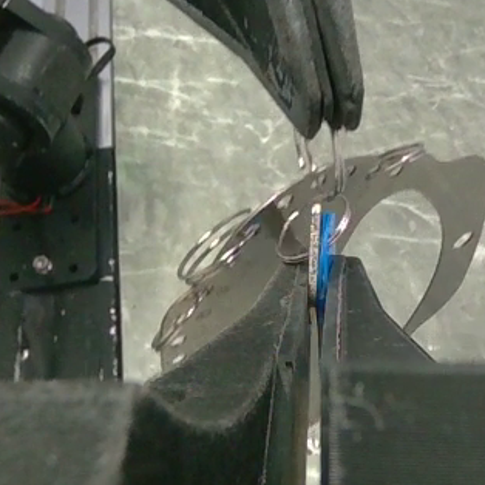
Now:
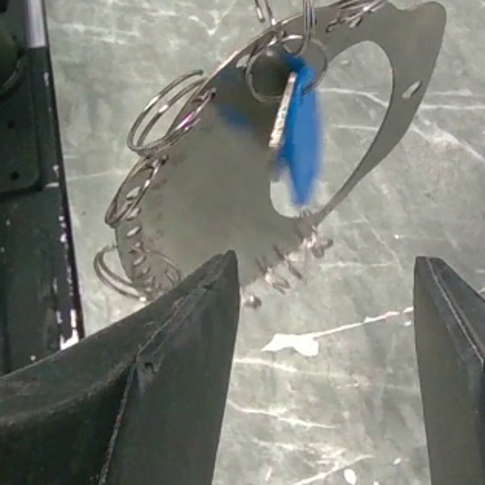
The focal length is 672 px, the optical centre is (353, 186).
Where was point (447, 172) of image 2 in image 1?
[482, 286]
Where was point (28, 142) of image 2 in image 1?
[89, 237]
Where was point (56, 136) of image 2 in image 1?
[114, 232]
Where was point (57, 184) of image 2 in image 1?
[112, 278]
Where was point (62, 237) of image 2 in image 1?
[112, 329]
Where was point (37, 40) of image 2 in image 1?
[105, 141]
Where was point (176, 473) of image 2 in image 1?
on the gripper
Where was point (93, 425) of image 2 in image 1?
on the gripper
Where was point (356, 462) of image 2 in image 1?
out of view
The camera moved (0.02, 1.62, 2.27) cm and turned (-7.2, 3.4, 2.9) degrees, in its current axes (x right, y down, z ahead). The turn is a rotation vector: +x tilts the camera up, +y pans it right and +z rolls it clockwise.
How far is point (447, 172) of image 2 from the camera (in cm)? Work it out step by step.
Match in image 1: (482, 286)
Lens distortion: small
Without the rotation = (482, 286) rotated by (7.2, -3.4, -2.9) degrees = (443, 195)
Disparity in y = 195 − 172 = 23 px
Pixels from centre = 195 − 186 = 9 px
Depth = (focal length × move down − pixels from centre × move ahead) / disparity = (672 × 1.62 − 9 × 2.27) / 23 = (1088.64 − 20.43) / 23 = 1068.21 / 23 = 46.4 cm
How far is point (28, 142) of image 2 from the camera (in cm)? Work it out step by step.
Match in image 1: (89, 237)
Lens distortion: small
Without the rotation = (89, 237) rotated by (7.2, -3.4, -2.9) degrees = (44, 167)
Disparity in y = 167 − 142 = 25 px
Pixels from centre = 167 − 186 = -19 px
Depth = (focal length × move down − pixels from centre × move ahead) / disparity = (672 × 1.62 − (-19) × 2.27) / 25 = (1088.64 − (-43.13)) / 25 = 1131.77 / 25 = 45.3 cm
